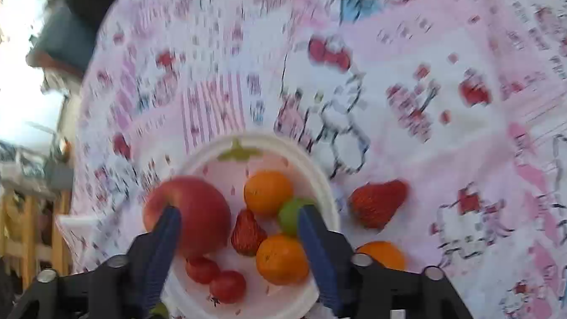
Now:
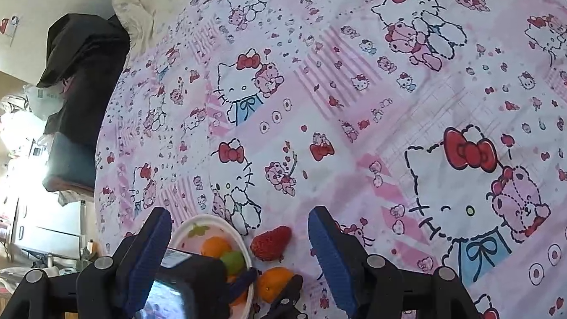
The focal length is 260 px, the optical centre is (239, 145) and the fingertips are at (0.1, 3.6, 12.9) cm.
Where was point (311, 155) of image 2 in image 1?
[458, 96]
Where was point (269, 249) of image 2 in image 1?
[387, 211]
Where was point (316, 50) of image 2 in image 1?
out of view
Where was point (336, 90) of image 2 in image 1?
[492, 34]
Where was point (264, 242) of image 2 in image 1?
[381, 199]
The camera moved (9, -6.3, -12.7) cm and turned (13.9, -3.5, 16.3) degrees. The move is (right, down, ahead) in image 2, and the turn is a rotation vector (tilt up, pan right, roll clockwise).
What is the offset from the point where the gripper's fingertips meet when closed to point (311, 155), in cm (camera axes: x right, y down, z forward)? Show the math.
In image 1: (458, 96)
Lens distortion: too large to triangulate
Estimated depth ≈ 27.4 cm
Right of the camera ≈ 7.8 cm
Down from the camera ≈ 1.1 cm
From the fingertips = (right, down, depth) - fingertips = (7.8, 1.1, 27.4) - (0.1, 3.6, 12.9) = (7.7, -2.5, 14.5) cm
Between the fingers? no
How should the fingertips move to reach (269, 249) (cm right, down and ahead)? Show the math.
In image 1: (387, 211)
Lens distortion: too large to triangulate
Estimated depth ≈ 26.6 cm
Right of the camera ≈ 3.2 cm
Down from the camera ≈ 11.3 cm
From the fingertips = (right, down, depth) - fingertips = (3.2, 11.3, 26.6) - (0.1, 3.6, 12.9) = (3.1, 7.7, 13.7) cm
Between the fingers? no
